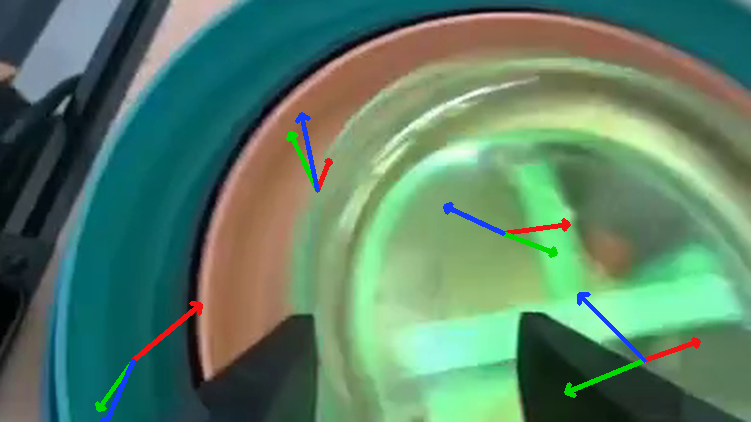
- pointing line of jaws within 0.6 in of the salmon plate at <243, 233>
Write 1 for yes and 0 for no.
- 0
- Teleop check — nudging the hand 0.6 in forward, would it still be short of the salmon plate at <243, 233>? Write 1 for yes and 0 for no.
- 1
